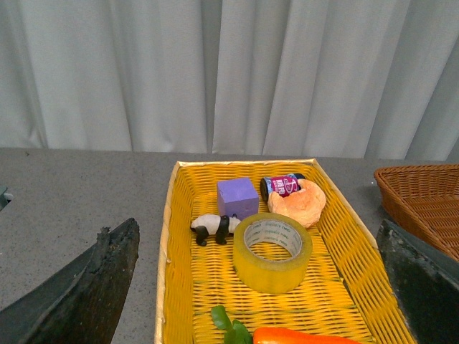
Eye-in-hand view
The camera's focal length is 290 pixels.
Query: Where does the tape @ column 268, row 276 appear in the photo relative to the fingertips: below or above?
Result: Below
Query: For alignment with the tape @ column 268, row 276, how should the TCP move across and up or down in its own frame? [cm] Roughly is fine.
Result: Right: 4 centimetres, then down: 22 centimetres
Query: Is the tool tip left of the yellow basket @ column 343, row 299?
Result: Yes
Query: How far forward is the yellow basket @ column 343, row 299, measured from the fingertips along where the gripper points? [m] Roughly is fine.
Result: Around 0.17 metres
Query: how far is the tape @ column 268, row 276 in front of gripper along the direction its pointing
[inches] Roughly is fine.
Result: Around 7 inches
